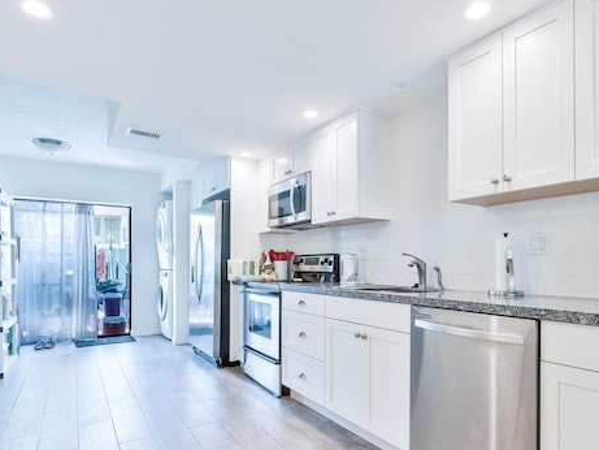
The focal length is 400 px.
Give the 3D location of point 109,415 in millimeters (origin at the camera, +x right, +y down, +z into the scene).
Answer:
(-1355, 1367, 2898)

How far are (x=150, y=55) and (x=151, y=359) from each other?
346cm

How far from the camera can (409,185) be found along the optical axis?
290 cm

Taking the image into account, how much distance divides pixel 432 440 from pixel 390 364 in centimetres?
41

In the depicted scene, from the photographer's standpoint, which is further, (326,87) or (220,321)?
(220,321)

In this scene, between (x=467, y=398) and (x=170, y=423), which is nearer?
(x=467, y=398)

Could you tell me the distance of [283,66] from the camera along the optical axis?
2396mm

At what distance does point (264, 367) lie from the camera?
11.3 ft

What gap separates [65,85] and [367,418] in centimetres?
283

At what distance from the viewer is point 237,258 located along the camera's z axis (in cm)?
429

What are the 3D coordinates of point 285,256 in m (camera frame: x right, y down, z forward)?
(-0.14, 0.34, 4.17)

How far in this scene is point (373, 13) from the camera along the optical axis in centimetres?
185

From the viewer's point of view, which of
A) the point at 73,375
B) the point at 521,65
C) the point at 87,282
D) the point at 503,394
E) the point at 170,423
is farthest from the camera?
the point at 87,282

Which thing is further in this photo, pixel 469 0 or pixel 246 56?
pixel 246 56

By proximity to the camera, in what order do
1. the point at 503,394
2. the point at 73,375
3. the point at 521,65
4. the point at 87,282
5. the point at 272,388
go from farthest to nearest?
the point at 87,282, the point at 73,375, the point at 272,388, the point at 521,65, the point at 503,394

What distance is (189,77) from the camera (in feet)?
8.42

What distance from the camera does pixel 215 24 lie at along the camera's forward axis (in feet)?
6.51

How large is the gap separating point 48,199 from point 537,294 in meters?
5.97

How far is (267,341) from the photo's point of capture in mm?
3426

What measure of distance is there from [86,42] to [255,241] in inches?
102

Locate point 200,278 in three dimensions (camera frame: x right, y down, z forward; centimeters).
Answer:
(-114, 63, 465)

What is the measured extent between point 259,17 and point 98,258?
16.9 ft

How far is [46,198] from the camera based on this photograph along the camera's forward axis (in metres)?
5.65
